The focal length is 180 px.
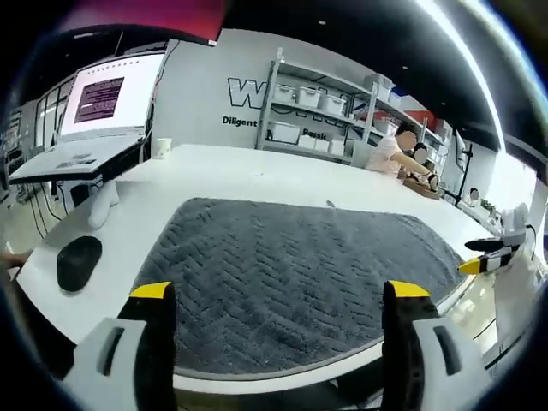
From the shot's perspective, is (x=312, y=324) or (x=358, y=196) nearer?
(x=312, y=324)

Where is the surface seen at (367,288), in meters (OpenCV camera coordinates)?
(0.125, 0.116, 0.210)

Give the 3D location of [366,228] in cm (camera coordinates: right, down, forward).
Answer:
(20.1, 5.2, 37.8)

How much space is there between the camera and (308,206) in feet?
1.408

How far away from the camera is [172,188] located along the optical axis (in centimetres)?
39.5

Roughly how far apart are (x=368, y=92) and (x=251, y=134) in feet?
6.487

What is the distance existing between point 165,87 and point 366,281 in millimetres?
3077

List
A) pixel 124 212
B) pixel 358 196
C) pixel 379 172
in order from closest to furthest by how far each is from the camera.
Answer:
1. pixel 124 212
2. pixel 358 196
3. pixel 379 172

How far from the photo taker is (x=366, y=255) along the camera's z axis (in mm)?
282

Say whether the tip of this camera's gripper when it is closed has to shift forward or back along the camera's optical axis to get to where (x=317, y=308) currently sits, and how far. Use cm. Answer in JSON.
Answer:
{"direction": "forward", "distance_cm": 5.3}

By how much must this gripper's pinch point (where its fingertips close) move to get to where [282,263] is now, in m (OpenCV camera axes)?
(0.010, 0.028, 0.115)

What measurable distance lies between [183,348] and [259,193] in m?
0.384

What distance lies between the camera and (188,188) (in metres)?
0.411

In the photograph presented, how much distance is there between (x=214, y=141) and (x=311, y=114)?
5.370ft

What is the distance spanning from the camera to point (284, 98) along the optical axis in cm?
213.3

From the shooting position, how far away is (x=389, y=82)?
2119 mm

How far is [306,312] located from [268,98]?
2.299 meters

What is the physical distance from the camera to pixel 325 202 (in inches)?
18.83

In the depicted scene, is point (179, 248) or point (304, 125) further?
point (304, 125)

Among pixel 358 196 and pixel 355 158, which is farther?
pixel 355 158

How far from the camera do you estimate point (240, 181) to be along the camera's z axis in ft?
1.681

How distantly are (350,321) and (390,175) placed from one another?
165.5 cm

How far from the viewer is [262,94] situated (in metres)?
2.432

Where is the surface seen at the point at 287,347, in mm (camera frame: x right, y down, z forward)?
(9, 130, 129)

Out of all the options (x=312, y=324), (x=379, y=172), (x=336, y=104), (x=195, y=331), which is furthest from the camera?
(x=336, y=104)

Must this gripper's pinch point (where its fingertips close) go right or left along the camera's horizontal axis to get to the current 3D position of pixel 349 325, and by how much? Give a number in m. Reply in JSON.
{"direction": "right", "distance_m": 0.082}

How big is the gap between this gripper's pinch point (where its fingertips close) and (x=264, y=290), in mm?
82
